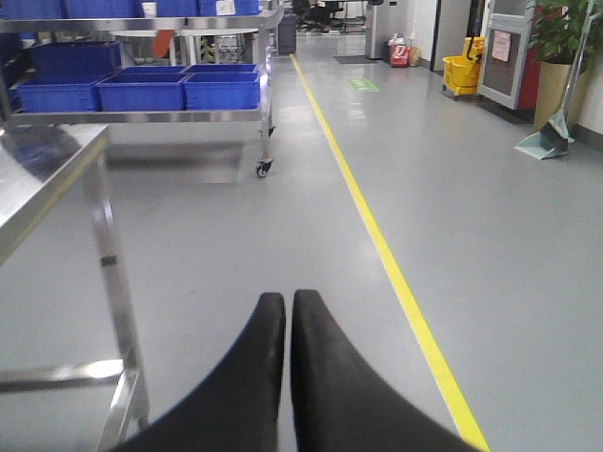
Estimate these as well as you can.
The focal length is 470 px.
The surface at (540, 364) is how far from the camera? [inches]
I'd estimate 55.8 in.
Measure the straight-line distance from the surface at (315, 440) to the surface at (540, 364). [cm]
Close to 156.0 cm.
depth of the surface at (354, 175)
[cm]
I'd estimate 274.8 cm.
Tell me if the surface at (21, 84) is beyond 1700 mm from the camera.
yes
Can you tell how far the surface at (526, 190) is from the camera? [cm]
Somewhere near 256.9 cm.
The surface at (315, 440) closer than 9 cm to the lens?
yes
